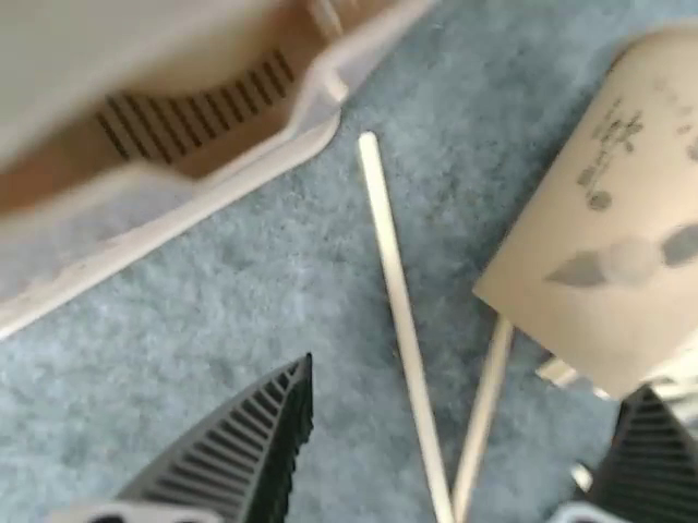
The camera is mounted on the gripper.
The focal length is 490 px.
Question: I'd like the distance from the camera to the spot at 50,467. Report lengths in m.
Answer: 0.176

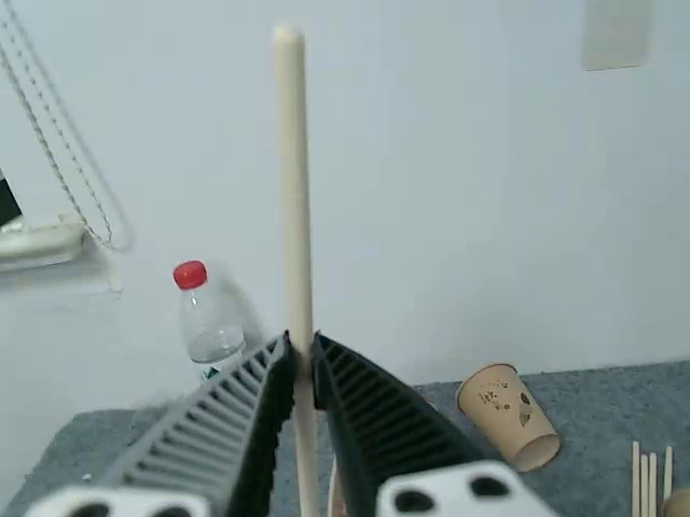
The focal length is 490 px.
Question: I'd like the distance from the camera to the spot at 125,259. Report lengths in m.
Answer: 0.534

